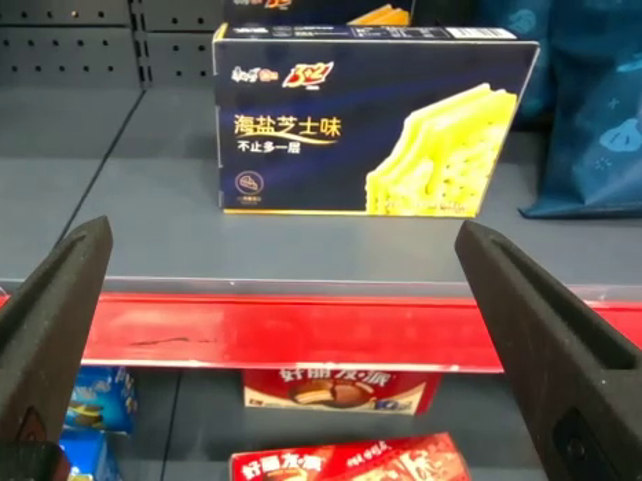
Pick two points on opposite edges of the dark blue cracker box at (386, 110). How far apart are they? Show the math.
Physical size ~ 15.9 cm
Edge pixels: (218, 108), (514, 113)
Size in pixels = sqrt((514 - 218)**2 + (113 - 108)**2) = 296 px
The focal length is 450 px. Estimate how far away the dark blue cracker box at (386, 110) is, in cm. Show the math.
Distance from the camera = focal length * physical size / size in pixels = 450 * 15.9 / 296 = 24.2 cm
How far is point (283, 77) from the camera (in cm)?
23.2
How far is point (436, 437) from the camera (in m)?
0.477
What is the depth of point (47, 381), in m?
0.083
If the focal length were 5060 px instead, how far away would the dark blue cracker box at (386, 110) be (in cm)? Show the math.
Distance from the camera = focal length * physical size / size in pixels = 5060 * 15.9 / 296 = 271.8 cm
